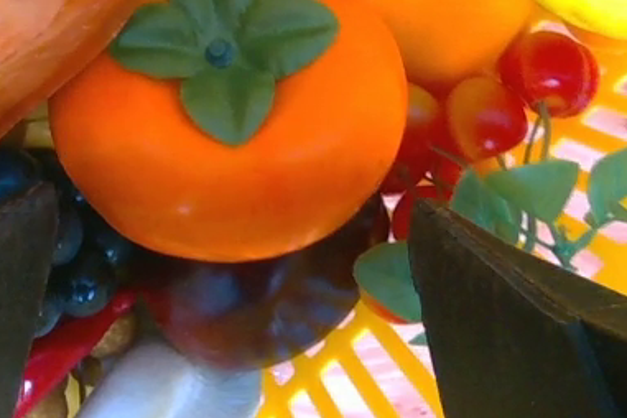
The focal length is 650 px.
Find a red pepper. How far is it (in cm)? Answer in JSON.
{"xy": [55, 352], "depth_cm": 18.2}
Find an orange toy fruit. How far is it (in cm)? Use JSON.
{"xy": [234, 125], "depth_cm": 13.8}
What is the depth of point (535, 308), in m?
0.09
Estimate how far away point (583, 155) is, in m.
0.20
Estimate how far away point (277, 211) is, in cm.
14.2
